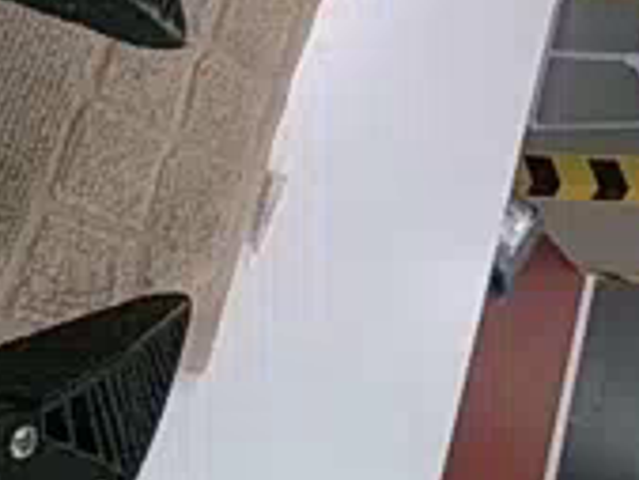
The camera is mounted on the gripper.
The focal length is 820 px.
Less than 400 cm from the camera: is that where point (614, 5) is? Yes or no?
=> Yes.
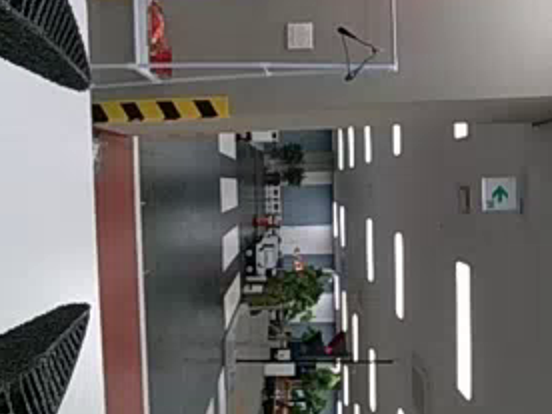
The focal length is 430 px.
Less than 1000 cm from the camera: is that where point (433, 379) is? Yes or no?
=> Yes.
